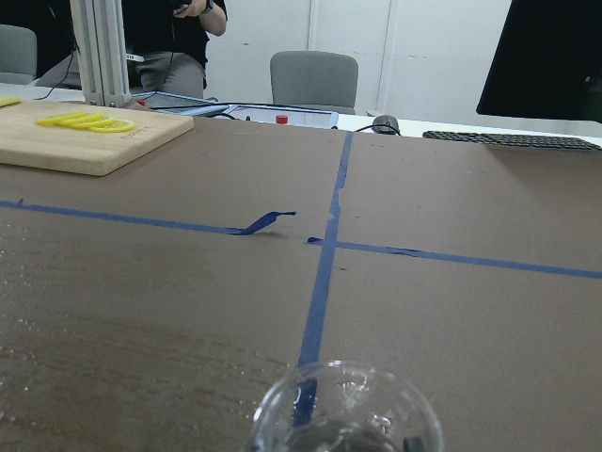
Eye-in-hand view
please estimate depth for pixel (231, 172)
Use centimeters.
The camera is 48.5 centimeters from pixel (231, 172).
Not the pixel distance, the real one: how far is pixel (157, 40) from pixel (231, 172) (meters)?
The distance is about 1.341 meters.
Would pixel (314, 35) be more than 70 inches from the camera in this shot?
Yes
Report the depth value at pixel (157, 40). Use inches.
62.6 inches, roughly.
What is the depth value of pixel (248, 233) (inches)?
Depth: 13.9 inches.
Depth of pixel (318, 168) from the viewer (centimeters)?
Depth: 52.5 centimeters.
